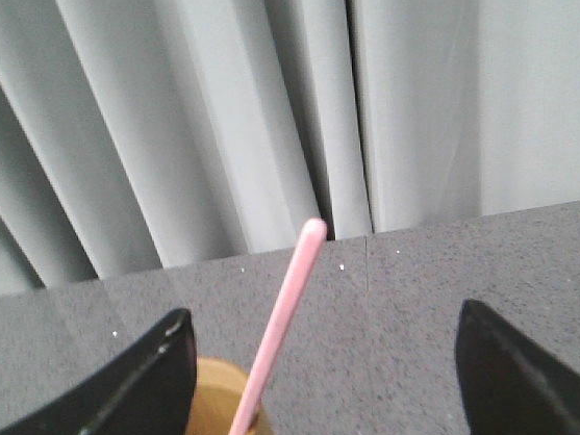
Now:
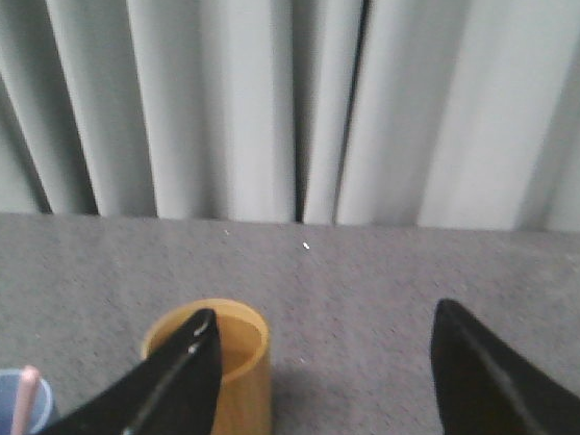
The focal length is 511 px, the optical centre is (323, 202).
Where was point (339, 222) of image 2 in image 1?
[380, 229]
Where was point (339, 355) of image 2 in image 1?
[411, 412]
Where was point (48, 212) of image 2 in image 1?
[40, 288]
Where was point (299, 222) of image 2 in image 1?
[330, 240]
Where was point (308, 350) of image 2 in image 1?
[364, 411]
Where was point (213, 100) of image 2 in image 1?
[193, 110]
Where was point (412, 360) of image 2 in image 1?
hidden
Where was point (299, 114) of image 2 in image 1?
[300, 105]
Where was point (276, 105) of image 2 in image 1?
[266, 95]
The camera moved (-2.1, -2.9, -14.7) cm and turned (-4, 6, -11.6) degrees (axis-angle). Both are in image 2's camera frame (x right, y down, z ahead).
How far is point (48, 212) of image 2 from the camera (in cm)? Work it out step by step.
Match in image 1: (40, 288)
Lens distortion: small
Corrected for the turn = (40, 288) rotated by (4, -6, 11.6) degrees = (-41, 189)
Shift in x = -41 - 48 = -89 px
Pixels from centre = -41 - 323 = -364 px
Depth = (focal length * move right - pixels from centre * move ahead) / shift = (511 * (-2.1) - (-364) * (-14.7)) / (-89) = (-1073.1 - 5350.8) / (-89) = -6423.9 / (-89) = 72.2 cm
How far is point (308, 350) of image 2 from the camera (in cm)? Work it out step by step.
Match in image 1: (364, 411)
Lens distortion: small
Corrected for the turn = (364, 411) rotated by (4, -6, 11.6) degrees = (272, 369)
Shift in x = 272 - 308 = -36 px
Pixels from centre = 272 - 323 = -51 px
Depth = (focal length * move right - pixels from centre * move ahead) / shift = (511 * (-2.1) - (-51) * (-14.7)) / (-36) = (-1073.1 - 749.7) / (-36) = -1822.8 / (-36) = 50.6 cm
